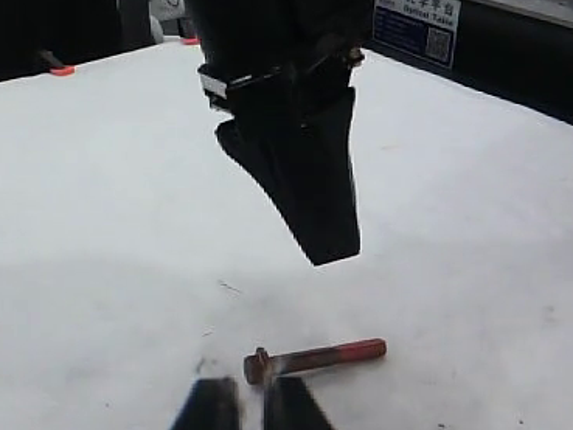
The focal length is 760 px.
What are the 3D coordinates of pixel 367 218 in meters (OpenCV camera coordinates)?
(0.053, 0.002, 0.505)

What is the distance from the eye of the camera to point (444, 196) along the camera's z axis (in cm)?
53.0

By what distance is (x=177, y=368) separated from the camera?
0.381 meters

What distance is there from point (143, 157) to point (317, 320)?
0.231 meters

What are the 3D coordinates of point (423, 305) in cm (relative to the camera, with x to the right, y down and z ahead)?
(7.6, 5.0, 42.8)

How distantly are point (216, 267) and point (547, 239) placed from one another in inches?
8.20

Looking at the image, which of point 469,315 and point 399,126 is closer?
point 469,315

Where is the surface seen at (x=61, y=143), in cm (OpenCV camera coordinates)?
(-17.9, -5.7, 59.6)

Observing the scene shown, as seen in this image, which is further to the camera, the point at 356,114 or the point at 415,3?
the point at 415,3

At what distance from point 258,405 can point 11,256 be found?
0.652 ft

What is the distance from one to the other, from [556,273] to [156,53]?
1.557ft

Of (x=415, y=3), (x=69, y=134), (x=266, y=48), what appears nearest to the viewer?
(x=266, y=48)

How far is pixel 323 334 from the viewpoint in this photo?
405mm

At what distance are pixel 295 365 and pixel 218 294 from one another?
0.075 m

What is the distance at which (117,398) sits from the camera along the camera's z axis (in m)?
0.363

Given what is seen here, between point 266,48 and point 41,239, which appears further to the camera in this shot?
point 41,239

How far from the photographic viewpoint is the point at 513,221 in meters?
0.503

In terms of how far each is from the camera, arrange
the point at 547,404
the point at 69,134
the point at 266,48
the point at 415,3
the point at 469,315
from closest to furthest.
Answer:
the point at 266,48 → the point at 547,404 → the point at 469,315 → the point at 69,134 → the point at 415,3

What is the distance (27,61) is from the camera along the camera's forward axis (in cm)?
84.4

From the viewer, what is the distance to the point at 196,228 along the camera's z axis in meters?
0.492

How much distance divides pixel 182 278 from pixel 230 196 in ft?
0.328

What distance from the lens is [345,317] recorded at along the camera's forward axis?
41.8 centimetres

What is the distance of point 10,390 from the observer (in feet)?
1.203
